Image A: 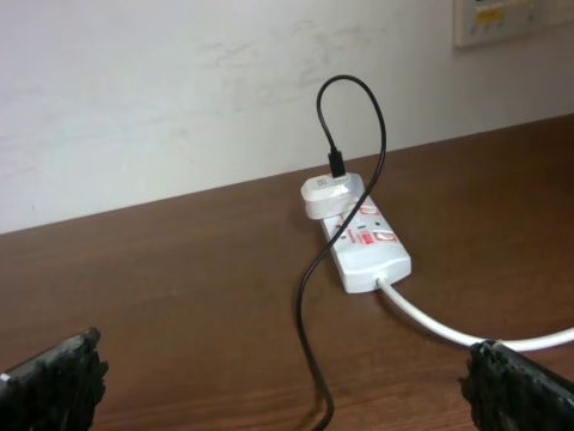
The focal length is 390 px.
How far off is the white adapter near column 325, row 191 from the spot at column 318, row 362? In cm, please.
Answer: roughly 19 cm
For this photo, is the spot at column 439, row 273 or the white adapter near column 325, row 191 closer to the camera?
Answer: the spot at column 439, row 273
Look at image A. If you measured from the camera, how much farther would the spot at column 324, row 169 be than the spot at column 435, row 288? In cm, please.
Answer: roughly 27 cm
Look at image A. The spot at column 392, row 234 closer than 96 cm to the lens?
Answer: yes
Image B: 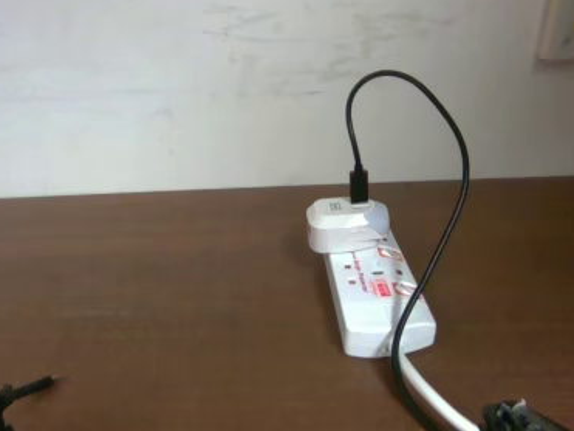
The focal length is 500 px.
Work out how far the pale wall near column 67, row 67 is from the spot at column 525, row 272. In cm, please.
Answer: roughly 51 cm
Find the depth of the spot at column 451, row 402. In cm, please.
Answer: roughly 32 cm
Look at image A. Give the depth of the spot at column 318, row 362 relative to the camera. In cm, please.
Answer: roughly 30 cm
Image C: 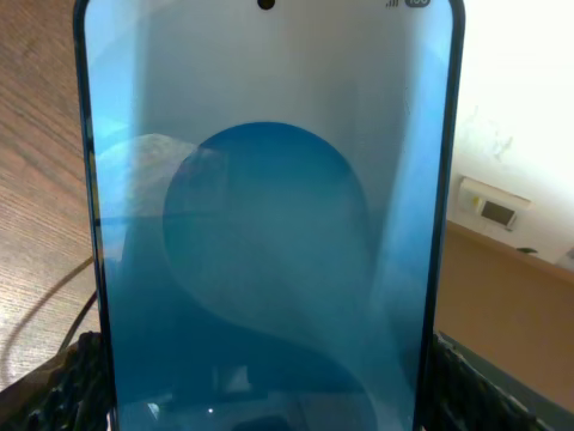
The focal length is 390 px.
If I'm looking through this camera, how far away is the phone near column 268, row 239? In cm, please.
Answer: roughly 8 cm
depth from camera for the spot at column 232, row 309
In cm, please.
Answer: roughly 8 cm
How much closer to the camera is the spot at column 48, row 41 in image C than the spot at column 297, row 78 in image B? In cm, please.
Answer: 37 cm
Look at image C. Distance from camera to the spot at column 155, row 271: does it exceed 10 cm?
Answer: no
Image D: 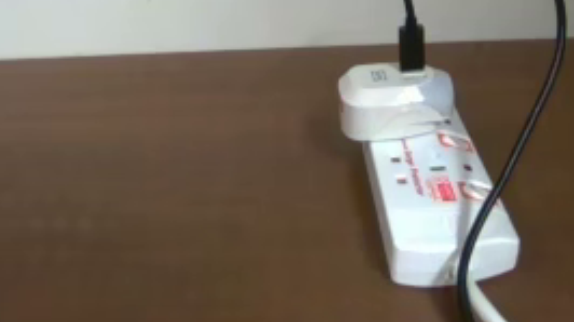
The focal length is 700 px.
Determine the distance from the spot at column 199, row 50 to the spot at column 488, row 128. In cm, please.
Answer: roughly 27 cm
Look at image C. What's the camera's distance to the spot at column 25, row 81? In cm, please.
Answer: roughly 20 cm
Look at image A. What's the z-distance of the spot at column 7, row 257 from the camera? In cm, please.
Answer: roughly 55 cm
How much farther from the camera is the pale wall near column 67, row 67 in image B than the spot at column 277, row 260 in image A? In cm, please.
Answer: 13 cm
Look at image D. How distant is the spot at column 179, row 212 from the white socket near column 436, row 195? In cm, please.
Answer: roughly 15 cm
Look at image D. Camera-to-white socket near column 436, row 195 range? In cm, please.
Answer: roughly 38 cm
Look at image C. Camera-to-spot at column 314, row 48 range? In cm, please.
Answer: roughly 7 cm
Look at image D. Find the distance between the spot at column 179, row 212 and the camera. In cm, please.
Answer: roughly 42 cm
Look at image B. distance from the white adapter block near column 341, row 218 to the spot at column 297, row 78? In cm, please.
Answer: roughly 21 cm
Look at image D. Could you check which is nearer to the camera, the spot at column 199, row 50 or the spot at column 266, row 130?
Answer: the spot at column 266, row 130
